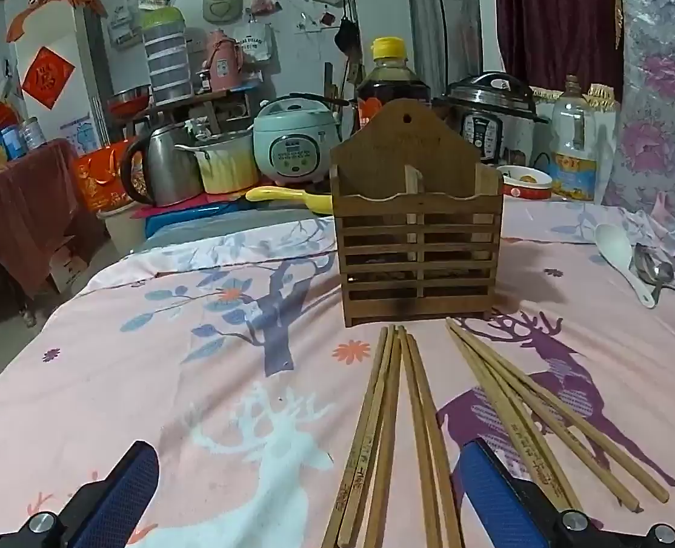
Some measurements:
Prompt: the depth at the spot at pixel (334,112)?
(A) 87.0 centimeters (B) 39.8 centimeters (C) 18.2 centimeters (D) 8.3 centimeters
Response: A

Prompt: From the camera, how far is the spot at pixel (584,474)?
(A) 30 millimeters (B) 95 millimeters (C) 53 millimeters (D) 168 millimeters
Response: D

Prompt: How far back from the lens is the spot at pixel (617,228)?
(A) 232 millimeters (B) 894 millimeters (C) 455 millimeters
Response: C

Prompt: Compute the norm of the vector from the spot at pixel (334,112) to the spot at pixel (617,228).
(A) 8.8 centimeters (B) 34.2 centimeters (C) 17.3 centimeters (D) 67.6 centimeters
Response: D

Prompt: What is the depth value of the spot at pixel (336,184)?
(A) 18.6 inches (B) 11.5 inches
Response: B

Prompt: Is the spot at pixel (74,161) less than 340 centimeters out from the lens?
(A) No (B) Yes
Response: B

